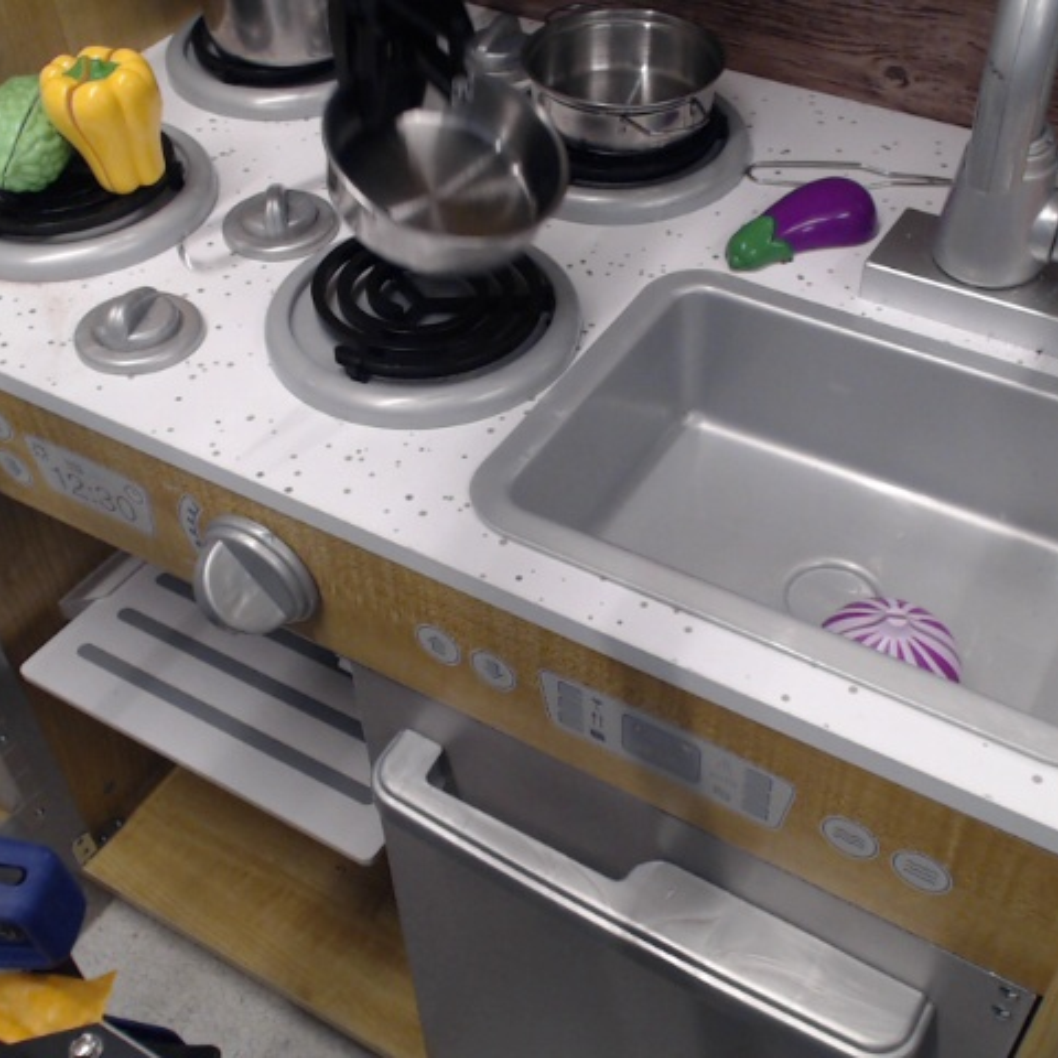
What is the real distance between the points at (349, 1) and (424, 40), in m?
0.04
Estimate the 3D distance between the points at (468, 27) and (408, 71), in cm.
5.9
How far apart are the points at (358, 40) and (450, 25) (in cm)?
6.6
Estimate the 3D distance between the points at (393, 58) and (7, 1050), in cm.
38.0
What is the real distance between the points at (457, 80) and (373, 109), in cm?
4.9
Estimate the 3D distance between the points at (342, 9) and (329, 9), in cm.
0.8
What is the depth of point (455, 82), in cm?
50.0
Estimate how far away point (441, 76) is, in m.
0.50
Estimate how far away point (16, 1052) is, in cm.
25.7
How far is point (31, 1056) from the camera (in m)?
0.26
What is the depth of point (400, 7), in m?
0.50
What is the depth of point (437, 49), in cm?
50.2
